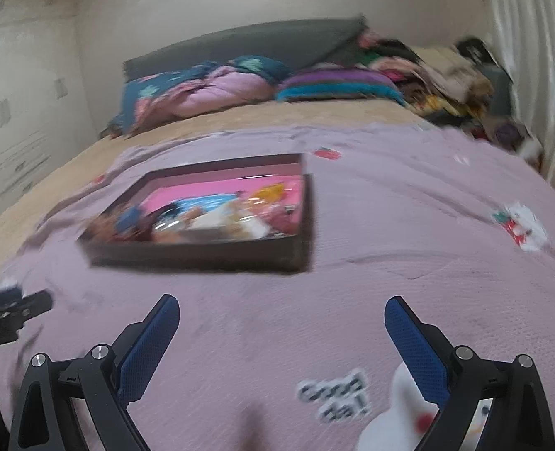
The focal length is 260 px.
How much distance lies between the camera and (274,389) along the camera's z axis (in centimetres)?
14.8

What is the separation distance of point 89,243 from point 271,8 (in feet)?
7.638

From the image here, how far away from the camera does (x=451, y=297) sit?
17.7 cm

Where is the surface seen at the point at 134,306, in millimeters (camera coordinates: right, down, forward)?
(-145, 81, 219)

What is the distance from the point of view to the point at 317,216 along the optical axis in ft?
0.993

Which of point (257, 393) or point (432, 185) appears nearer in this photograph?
point (257, 393)

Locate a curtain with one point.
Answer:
(541,80)

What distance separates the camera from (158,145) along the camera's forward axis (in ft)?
2.183

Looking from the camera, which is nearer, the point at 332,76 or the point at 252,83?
the point at 332,76

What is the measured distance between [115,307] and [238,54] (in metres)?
2.116

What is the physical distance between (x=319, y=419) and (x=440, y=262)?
17.9cm

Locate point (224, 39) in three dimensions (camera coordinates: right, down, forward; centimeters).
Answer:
(-44.9, -155.7, 168.1)

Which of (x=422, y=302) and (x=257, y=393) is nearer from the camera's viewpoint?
(x=257, y=393)

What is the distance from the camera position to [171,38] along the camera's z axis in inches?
69.30

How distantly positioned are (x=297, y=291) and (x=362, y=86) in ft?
3.795

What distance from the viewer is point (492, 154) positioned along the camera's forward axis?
39.6 centimetres

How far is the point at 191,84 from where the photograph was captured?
116.3 centimetres

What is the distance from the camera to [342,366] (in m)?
0.154
